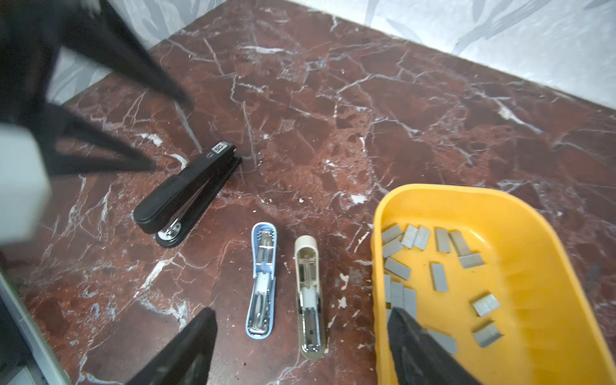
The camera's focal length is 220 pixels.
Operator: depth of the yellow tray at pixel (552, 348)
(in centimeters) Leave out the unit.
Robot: 19
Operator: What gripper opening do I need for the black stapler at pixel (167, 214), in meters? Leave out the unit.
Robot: 0.06
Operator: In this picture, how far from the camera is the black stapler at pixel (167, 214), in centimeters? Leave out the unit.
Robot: 25
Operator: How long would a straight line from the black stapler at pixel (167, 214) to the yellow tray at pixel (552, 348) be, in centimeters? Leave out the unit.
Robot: 39
